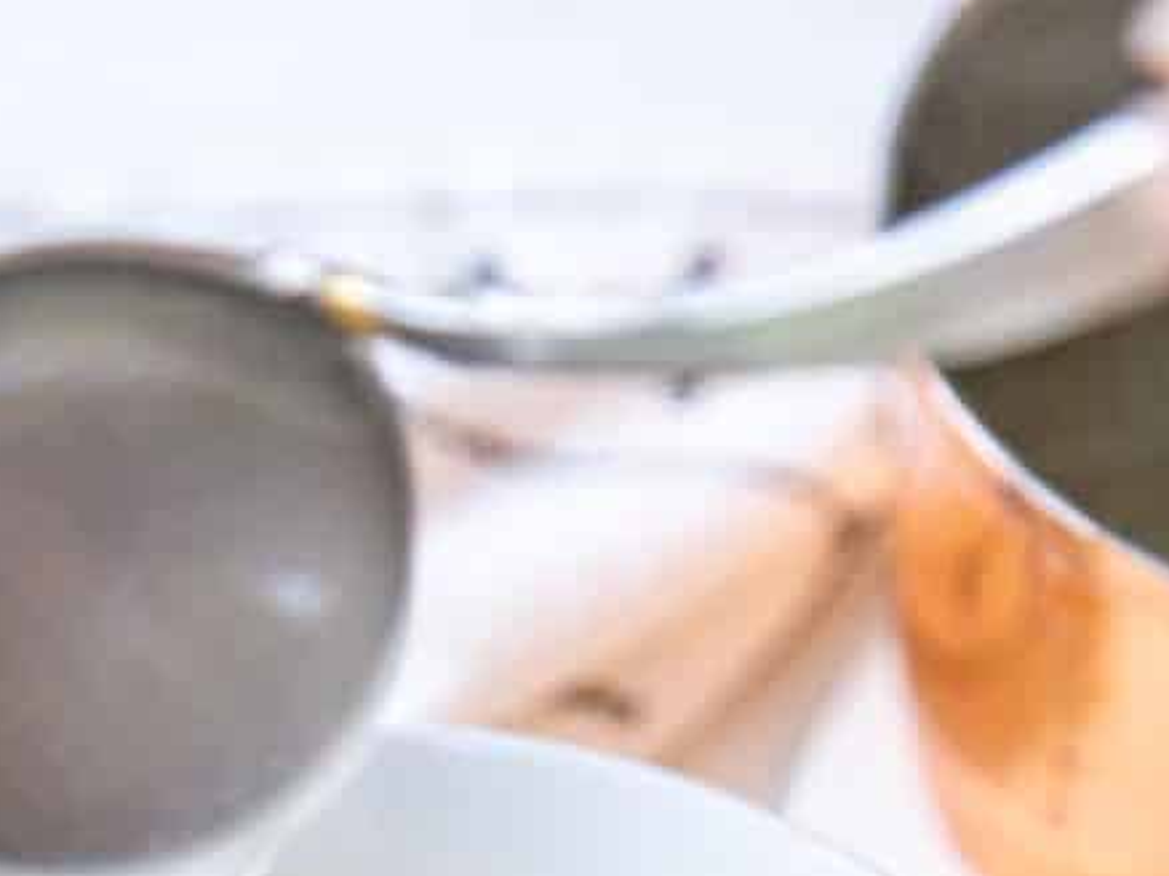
I need the actual distance from the point at (278, 564) to the metal handle seen at (858, 292), not the on-screen one. In millimetres, please. A rough figure will do. Say it as you would aloud.
one hundred millimetres

I need the actual distance from the point at (788, 644) to the point at (719, 661), not the on-screen one. In millimetres, please. A rough figure will do. Say it as you would aloud.
eighteen millimetres

Compare the point at (1164, 498) with the point at (278, 564): which one is closer to the camera?
the point at (278, 564)

does the metal handle seen at (858, 292) sit further than 1000 millimetres away from the lens
no

